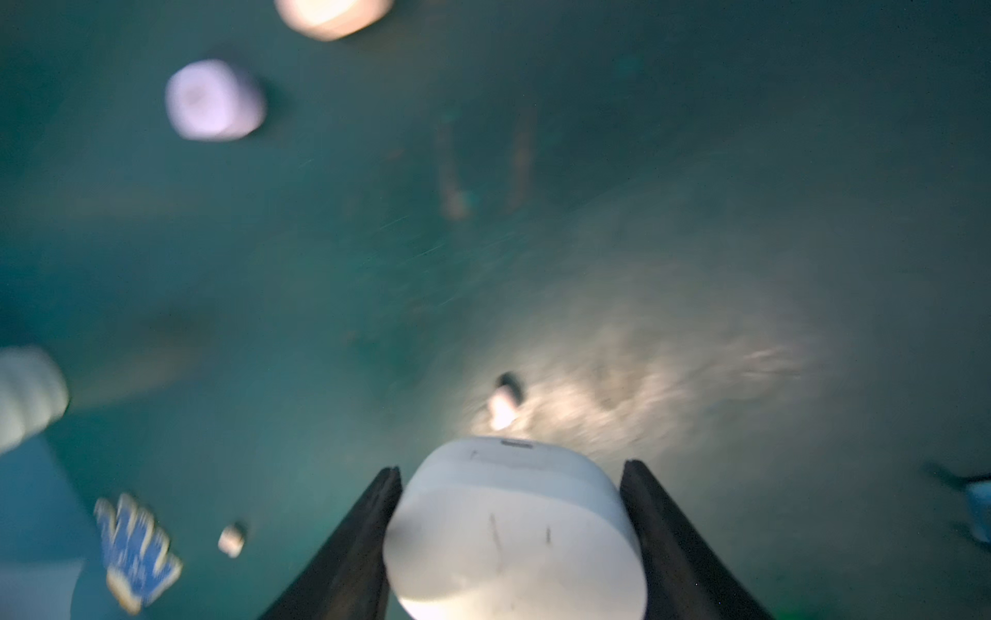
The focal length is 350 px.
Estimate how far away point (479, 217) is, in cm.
21.1
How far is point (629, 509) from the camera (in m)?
0.086
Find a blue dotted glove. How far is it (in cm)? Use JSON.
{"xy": [142, 567], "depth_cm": 49.8}
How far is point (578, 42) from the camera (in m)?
0.172
